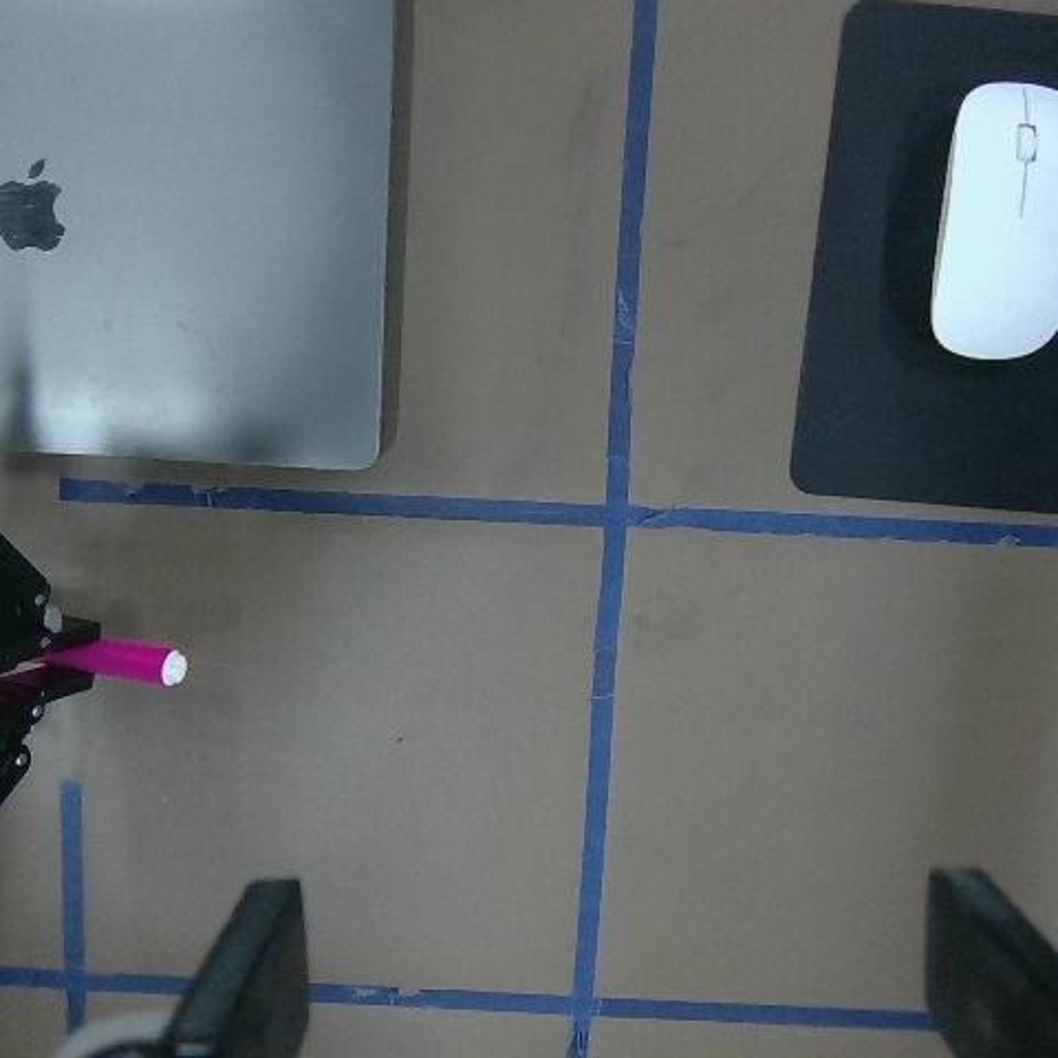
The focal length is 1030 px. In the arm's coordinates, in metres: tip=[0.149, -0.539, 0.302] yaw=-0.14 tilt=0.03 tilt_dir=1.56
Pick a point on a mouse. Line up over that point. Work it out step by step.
Mouse: pixel (1021, 148)
Where the gripper would land: (565, 601)
Error right in the image ~ 0.189 m
Error up in the image ~ 0.186 m
Image right, in the arm's axes = (cos(yaw), sin(yaw)) = (cos(-0.14), sin(-0.14)) = (0.990, -0.140)
Image up, in the arm's axes = (-sin(yaw), cos(yaw)) = (0.140, 0.990)
Move = error right * image right + error up * image up = 0.189 * (0.990, -0.140) + 0.186 * (0.140, 0.990) = (0.213, 0.158) m
New position = tip + move = (0.149, -0.539) + (0.213, 0.158) = (0.362, -0.381) m
Distance to move = sqrt(0.213**2 + 0.158**2) = 0.265 m
Already lined up (within 0.02 m)? 0.265 >= 0.02, so no
